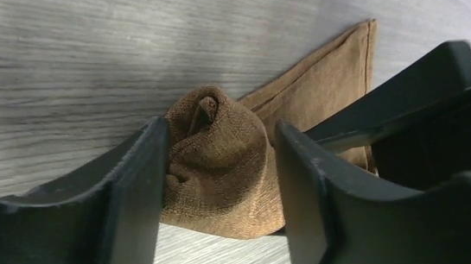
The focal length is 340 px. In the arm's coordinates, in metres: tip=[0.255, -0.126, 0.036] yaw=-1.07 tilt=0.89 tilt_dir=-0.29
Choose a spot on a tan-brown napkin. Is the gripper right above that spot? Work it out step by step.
Tan-brown napkin: pixel (221, 185)
Spot straight below the gripper: (221, 127)
Offset right in the picture ≈ -0.006 m
Offset up in the picture ≈ -0.023 m
Picture right, in the arm's axes = (cos(yaw), sin(yaw)) = (cos(-1.07), sin(-1.07)) = (0.480, -0.877)
Picture up, in the arm's axes = (-sin(yaw), cos(yaw)) = (0.877, 0.480)
Move = offset right × picture right + offset up × picture up = -0.006 × (0.480, -0.877) + (-0.023) × (0.877, 0.480) = (-0.023, -0.006) m
Goal = tip + move = (0.255, -0.126) + (-0.023, -0.006) = (0.232, -0.132) m
Length of the move = √((-0.023)² + (-0.006)²) = 0.024 m
Lined up (within 0.02 m)? 0.024 ≥ 0.02, so no
